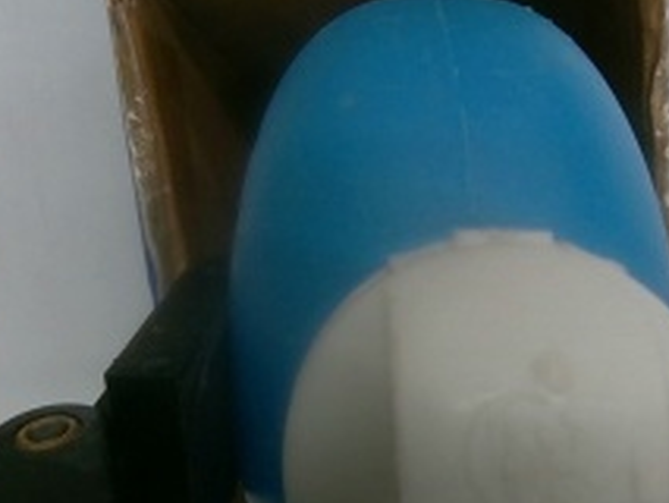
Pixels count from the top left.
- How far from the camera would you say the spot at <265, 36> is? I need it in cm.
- The camera is 18.3 centimetres from the spot at <265, 36>.
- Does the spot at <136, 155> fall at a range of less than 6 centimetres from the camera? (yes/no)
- No.
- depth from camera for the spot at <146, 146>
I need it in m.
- I'd estimate 0.128 metres.
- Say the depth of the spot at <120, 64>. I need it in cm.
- The depth is 12.6 centimetres.
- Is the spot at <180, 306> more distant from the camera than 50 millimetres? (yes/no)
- Yes.
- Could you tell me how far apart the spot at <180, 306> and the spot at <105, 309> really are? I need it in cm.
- Looks like 22.7 centimetres.
